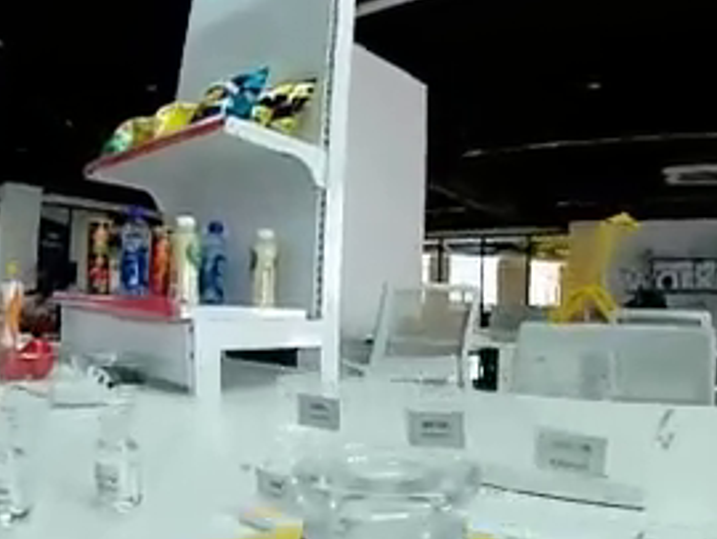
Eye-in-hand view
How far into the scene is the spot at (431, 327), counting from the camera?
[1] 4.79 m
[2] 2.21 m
[2]
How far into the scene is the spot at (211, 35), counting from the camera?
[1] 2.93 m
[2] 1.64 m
[2]
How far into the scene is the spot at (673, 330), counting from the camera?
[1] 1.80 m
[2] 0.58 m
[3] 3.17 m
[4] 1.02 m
[4]
